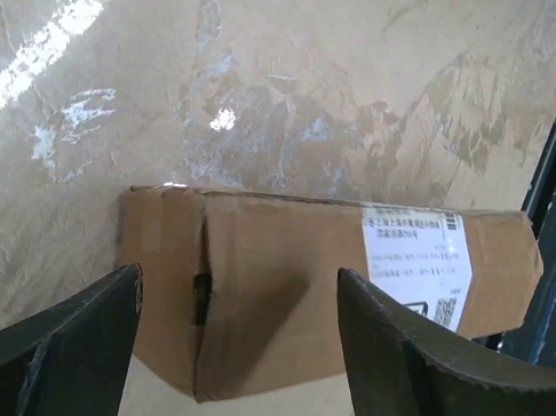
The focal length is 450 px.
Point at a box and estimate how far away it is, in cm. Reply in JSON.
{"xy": [238, 316], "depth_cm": 14.7}
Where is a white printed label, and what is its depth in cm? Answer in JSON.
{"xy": [419, 262], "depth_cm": 20.1}
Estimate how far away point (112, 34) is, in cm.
19.9
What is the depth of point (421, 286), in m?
0.201
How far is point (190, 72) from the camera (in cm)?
22.1
